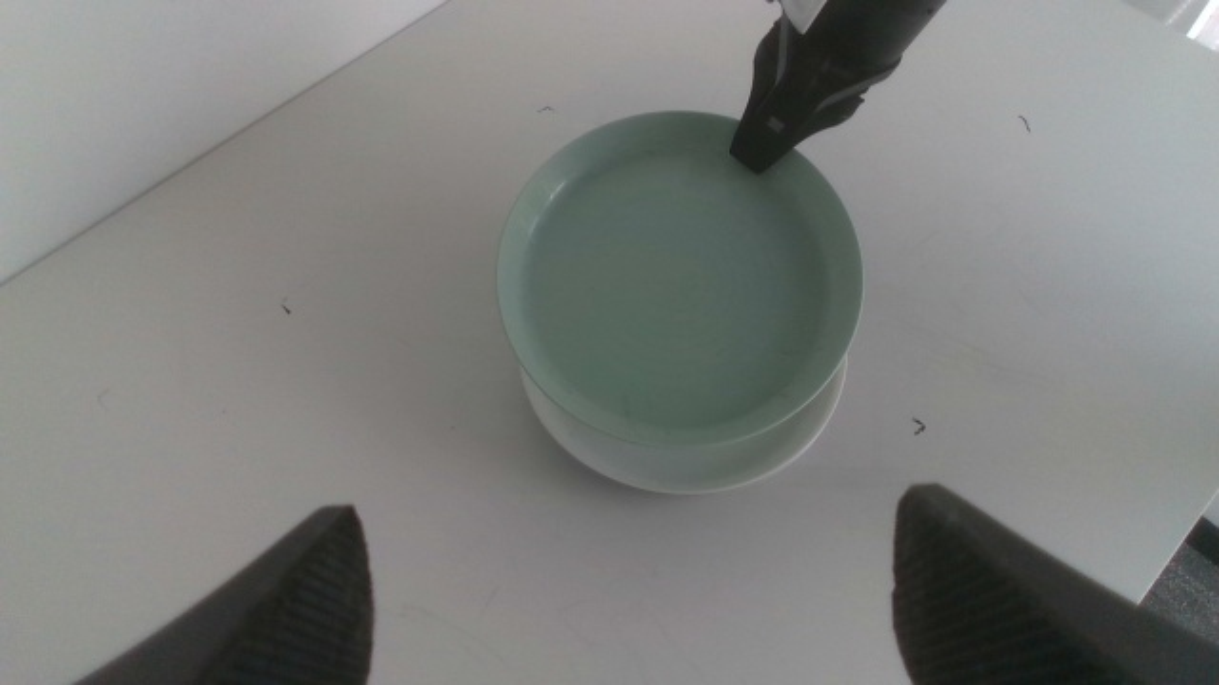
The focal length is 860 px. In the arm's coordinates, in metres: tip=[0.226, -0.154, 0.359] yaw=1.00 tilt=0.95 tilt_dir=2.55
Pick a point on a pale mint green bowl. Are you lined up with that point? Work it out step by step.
Pale mint green bowl: at (679, 286)
Spot straight below the gripper: below the image
Gap right in the image ~ 0.036 m
Gap up in the image ~ 0.227 m
Image right, in the arm's axes = (cos(yaw), sin(yaw)) = (cos(1.00), sin(1.00)) = (0.540, 0.841)
Image up, in the arm's axes = (-sin(yaw), cos(yaw)) = (-0.841, 0.540)
Move = gap right * image right + gap up * image up = 0.036 * (0.540, 0.841) + 0.227 * (-0.841, 0.540) = (-0.171, 0.153) m
Goal = tip + move = (0.226, -0.154) + (-0.171, 0.153) = (0.055, -0.001) m
Distance to move = sqrt((-0.171)**2 + 0.153**2) = 0.229 m
Lined up (within 0.02 m)? 0.229 >= 0.02, so no
